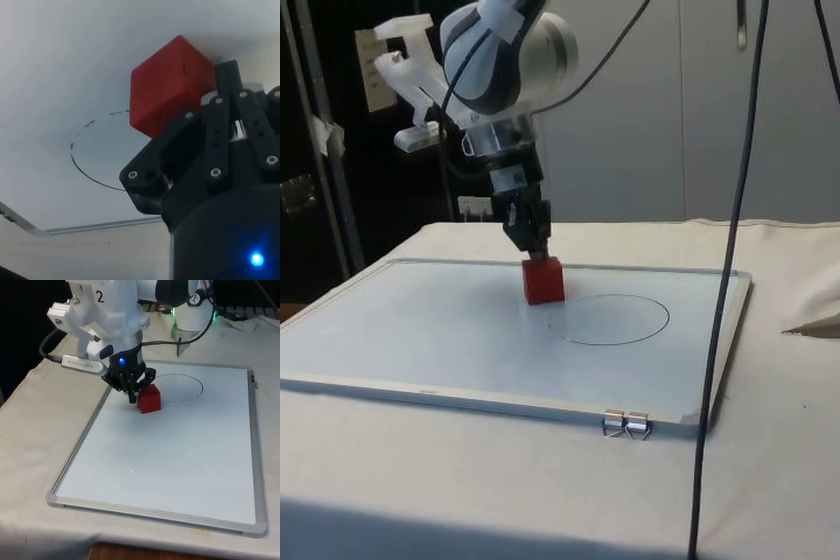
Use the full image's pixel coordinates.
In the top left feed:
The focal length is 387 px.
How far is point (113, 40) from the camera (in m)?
0.260
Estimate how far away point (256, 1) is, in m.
0.240
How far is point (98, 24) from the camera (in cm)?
25.0
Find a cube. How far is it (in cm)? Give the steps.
Pixel: (173, 91)
Opposite edges: (129, 117), (206, 57)
Span in pixels = √((206 - 129)² + (117 - 57)²) = 98 px
Actual span ≈ 6.6 cm
Depth = focal length × actual span / span in pixels = 387 × 6.6 / 98 = 26.1 cm
